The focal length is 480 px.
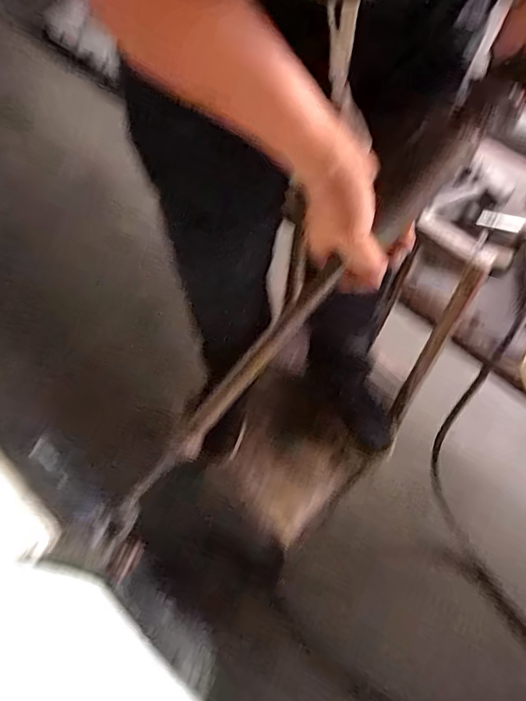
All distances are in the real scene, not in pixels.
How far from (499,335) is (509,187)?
389 millimetres

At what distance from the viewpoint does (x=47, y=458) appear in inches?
41.76

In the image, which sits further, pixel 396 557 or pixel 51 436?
pixel 396 557

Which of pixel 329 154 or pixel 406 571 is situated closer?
pixel 329 154

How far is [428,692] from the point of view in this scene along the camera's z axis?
1.267 m

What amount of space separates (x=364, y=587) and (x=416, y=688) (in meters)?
0.256

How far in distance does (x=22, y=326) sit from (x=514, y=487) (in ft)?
4.814

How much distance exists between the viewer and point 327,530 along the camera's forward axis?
140.5 cm

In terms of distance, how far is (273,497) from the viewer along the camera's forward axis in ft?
3.221

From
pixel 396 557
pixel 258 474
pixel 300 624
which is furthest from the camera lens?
pixel 396 557

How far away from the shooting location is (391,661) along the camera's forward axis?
1.288 m

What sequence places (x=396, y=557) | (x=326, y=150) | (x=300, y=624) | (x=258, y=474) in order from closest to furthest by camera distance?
(x=326, y=150)
(x=258, y=474)
(x=300, y=624)
(x=396, y=557)

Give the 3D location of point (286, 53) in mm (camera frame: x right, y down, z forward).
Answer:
(19, -236, 378)

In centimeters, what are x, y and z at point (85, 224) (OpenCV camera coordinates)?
(-52.1, -37.0, 140.5)

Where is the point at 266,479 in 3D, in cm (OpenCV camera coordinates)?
(0.6, 26.6, 99.6)

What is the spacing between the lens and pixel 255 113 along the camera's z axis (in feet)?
1.245

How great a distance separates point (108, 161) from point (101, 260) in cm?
43.6

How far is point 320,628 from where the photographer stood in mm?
1306

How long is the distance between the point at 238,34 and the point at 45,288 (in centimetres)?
108.5

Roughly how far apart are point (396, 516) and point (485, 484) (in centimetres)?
30.2

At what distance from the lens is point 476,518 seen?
57.58 inches

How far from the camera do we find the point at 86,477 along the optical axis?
113.8cm

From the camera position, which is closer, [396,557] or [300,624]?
[300,624]
